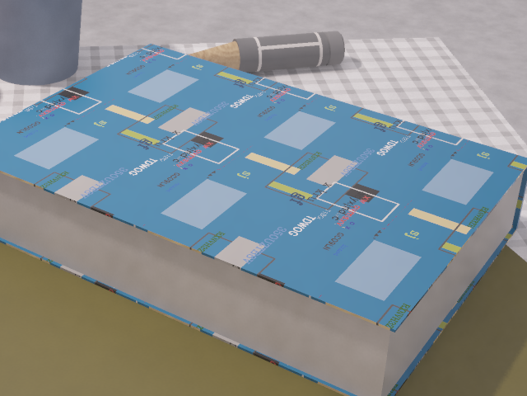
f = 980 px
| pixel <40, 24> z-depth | 50.2cm. |
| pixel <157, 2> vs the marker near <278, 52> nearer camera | The marker near <278, 52>. |
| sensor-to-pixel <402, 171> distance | 39.2cm. |
